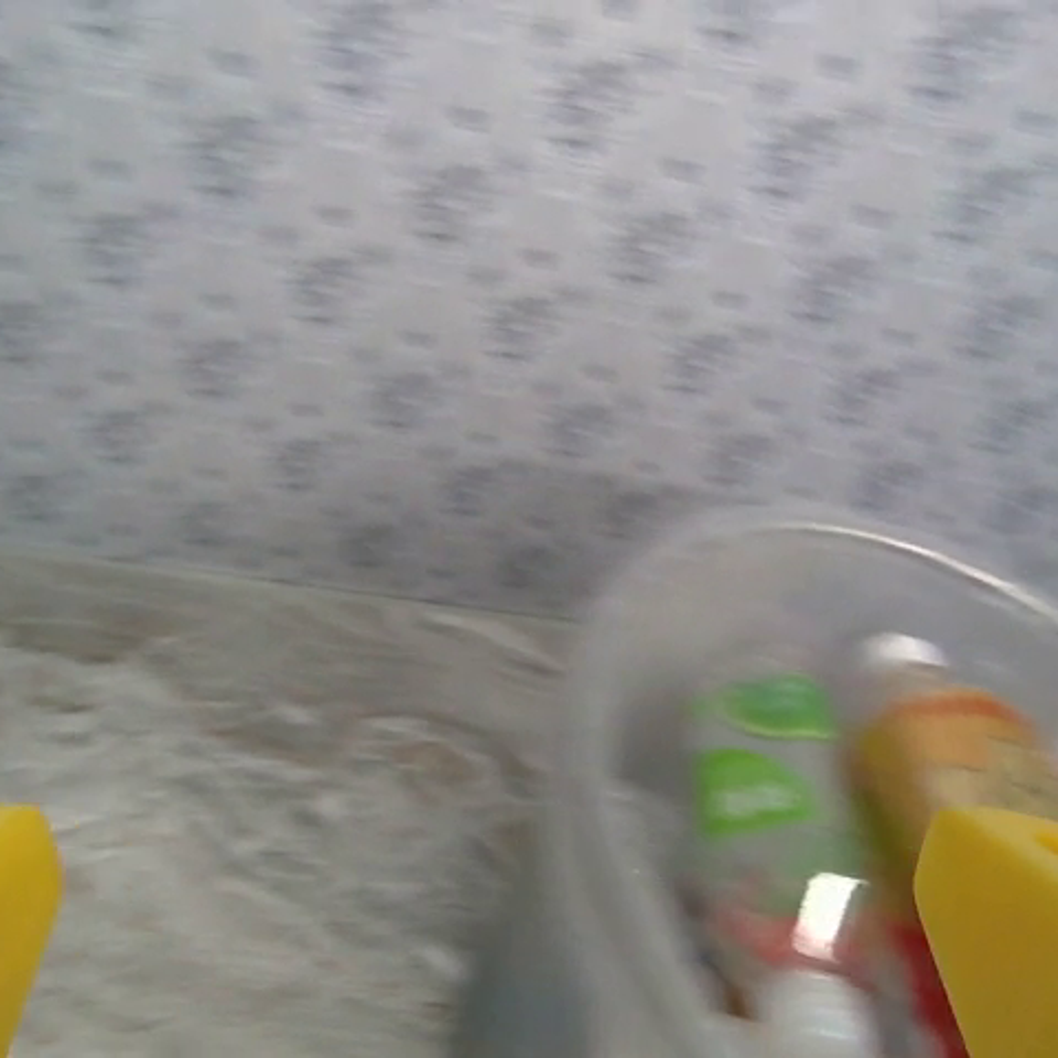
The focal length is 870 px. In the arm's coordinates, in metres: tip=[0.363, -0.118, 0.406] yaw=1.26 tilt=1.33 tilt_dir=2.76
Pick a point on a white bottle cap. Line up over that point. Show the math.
White bottle cap: at (812, 1015)
Where the gripper would land: below the picture
Offset right in the picture ≈ 0.147 m
Offset up in the picture ≈ 0.057 m
Picture right, in the arm's axes = (cos(yaw), sin(yaw)) = (cos(1.26), sin(1.26)) = (0.306, 0.952)
Picture up, in the arm's axes = (-sin(yaw), cos(yaw)) = (-0.952, 0.306)
Move = offset right × picture right + offset up × picture up = 0.147 × (0.306, 0.952) + 0.057 × (-0.952, 0.306) = (-0.009, 0.157) m
Target = tip + move = (0.363, -0.118) + (-0.009, 0.157) = (0.354, 0.039) m
Distance to move = √((-0.009)² + 0.157²) = 0.157 m
Lined up before moving (within 0.02 m)? 0.157 ≥ 0.02, so no
